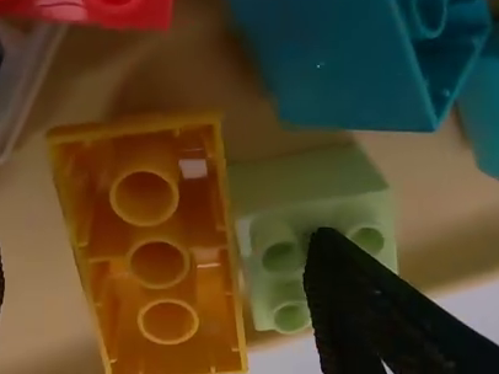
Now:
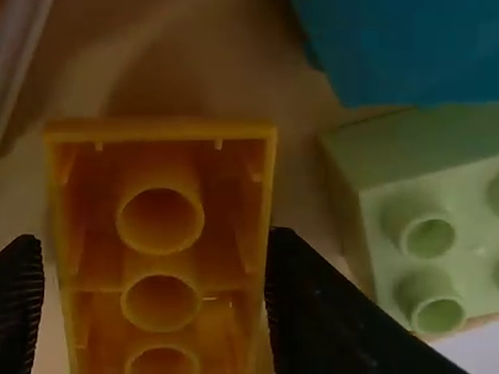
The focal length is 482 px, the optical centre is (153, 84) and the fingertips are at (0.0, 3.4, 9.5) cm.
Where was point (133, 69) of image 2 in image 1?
[125, 86]
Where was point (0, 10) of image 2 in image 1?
[26, 36]
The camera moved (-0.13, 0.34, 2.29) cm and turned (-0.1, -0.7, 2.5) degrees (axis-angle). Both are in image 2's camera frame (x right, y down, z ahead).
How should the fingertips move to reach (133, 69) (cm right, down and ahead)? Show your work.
In image 1: (125, 86)
Lens distortion: small
Without the rotation = (125, 86) rotated by (0.1, 0.7, -2.5) degrees = (131, 86)
Shift in y = 86 - 69 = 17 px
Pixels from centre = 86 - 84 = 2 px
Depth = (focal length * move down - pixels from centre * move ahead) / shift = (482 * 0.34 - 2 * 2.29) / 17 = (163.88 - 4.58) / 17 = 159.3 / 17 = 9.4 cm
Right of the camera = (x - centre x) * depth / focal length = (133 - 153) * 9.4 / 482 = -0.4 cm
Down from the camera = (y - centre y) * depth / focal length = (69 - 84) * 9.4 / 482 = -0.3 cm
Offset = (right, down, depth) - fingertips = (-0.4, -0.3, 9.4) - (0.0, 3.4, 9.5) = (-0.4, -3.7, -0.1) cm
If I closed now, would that point be between the fingertips? no
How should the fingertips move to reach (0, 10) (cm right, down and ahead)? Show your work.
In image 1: (26, 36)
Lens distortion: small
Without the rotation = (26, 36) rotated by (0.1, 0.7, -2.5) degrees = (30, 41)
Shift in y = 41 - 10 = 31 px
Pixels from centre = 41 - 84 = -43 px
Depth = (focal length * move down - pixels from centre * move ahead) / shift = (482 * 0.34 - (-43) * 2.29) / 31 = (163.88 - (-98.47)) / 31 = 262.35 / 31 = 8.5 cm
Right of the camera = (x - centre x) * depth / focal length = (0 - 153) * 8.5 / 482 = -2.7 cm
Down from the camera = (y - centre y) * depth / focal length = (10 - 84) * 8.5 / 482 = -1.3 cm
Offset = (right, down, depth) - fingertips = (-2.7, -1.3, 8.5) - (0.0, 3.4, 9.5) = (-2.7, -4.7, -1.0) cm
If I closed now, would that point be between the fingertips? no
